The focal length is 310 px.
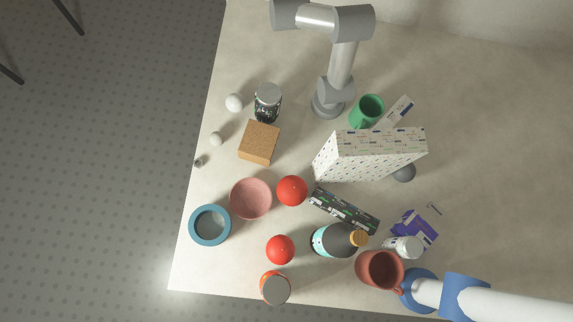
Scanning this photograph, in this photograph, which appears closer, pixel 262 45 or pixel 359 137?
pixel 359 137

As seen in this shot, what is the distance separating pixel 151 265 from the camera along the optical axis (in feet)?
4.55

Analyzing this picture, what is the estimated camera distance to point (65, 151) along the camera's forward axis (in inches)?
58.20

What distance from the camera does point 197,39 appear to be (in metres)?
1.72

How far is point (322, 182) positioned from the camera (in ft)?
2.86

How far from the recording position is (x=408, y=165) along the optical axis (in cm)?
86.9

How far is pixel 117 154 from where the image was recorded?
150.1cm

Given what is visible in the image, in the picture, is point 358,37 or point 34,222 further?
point 34,222

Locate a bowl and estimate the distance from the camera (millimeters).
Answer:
(250,198), 858 millimeters

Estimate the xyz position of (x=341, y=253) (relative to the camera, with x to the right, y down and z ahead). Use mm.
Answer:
(113, 190, 647)

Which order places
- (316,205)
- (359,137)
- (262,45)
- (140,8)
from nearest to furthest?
(359,137) < (316,205) < (262,45) < (140,8)

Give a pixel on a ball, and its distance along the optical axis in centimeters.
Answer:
(405,173), 86.5 centimeters

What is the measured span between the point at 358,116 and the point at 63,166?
4.507 feet

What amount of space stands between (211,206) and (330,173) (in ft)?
1.02

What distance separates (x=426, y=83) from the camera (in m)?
1.03

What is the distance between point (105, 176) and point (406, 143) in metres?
1.37

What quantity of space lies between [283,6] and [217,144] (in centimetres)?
38.8

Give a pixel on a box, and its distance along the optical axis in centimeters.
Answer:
[344,211], 84.1 centimeters

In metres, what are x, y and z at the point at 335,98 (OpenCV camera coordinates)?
(0.131, -0.169, 0.839)

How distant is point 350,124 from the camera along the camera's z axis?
0.95m
